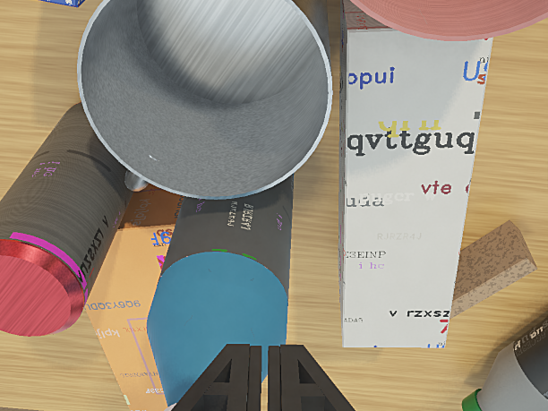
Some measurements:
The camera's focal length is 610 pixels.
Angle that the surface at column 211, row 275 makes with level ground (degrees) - 90 deg
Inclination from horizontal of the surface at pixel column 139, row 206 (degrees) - 90 deg
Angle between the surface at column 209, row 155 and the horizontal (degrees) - 90 deg
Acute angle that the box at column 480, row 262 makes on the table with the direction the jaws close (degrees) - 46 deg
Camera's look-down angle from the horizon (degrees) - 55 deg
